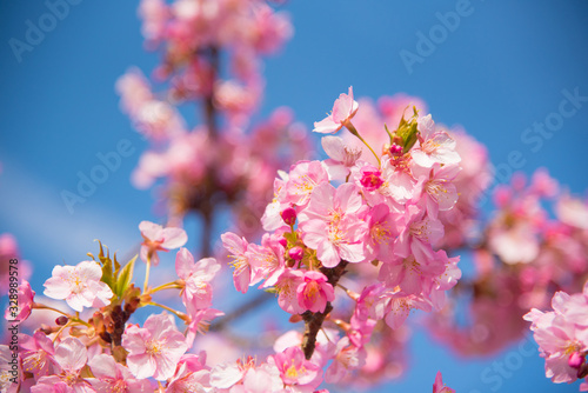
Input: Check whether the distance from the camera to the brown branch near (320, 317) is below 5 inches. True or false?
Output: False.
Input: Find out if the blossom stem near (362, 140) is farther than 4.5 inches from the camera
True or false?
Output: True.
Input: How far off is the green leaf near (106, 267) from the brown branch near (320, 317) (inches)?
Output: 4 inches.
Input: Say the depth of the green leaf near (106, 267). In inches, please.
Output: 11 inches.
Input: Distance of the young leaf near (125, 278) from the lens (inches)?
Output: 11 inches.
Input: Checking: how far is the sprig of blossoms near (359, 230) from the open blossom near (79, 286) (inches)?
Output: 5 inches.
